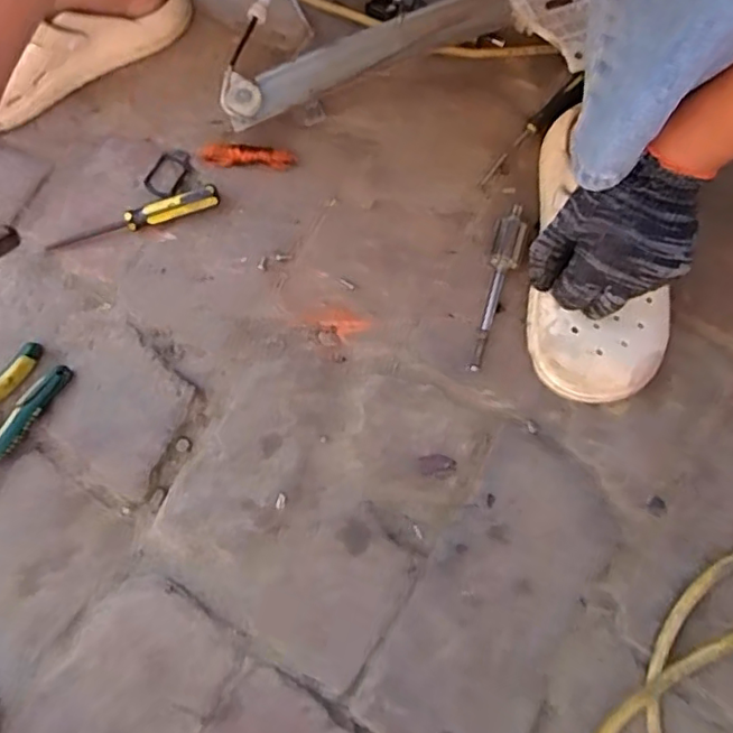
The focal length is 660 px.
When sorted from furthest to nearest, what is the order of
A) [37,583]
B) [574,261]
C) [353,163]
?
[353,163] > [37,583] > [574,261]

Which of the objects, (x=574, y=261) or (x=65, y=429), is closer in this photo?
(x=574, y=261)

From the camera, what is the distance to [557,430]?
1.749 ft

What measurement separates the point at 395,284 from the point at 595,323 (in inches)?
6.51

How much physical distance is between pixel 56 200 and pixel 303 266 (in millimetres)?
232

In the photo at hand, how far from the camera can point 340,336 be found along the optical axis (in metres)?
0.555

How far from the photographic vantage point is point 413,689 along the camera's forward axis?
0.496 metres

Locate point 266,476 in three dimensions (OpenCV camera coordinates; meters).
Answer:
(-0.079, 0.083, 0.534)

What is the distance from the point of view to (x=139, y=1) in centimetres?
56.6

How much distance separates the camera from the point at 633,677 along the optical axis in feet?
1.607

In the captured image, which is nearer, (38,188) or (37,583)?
(37,583)

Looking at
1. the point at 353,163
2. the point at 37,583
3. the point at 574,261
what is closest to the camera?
the point at 574,261

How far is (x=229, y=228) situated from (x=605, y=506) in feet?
1.254

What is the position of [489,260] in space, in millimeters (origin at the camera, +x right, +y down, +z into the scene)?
(104, -93, 555)

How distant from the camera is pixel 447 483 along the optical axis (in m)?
0.527

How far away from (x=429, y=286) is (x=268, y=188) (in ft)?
0.559

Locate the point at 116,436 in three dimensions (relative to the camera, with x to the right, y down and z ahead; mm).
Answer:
(-202, 53, 541)

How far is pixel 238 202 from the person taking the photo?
57.9 centimetres

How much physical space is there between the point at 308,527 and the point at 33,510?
21.7 cm

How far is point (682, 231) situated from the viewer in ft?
1.457

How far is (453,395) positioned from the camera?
545 millimetres

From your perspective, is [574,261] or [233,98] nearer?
[574,261]

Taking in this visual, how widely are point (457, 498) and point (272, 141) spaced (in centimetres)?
34.8
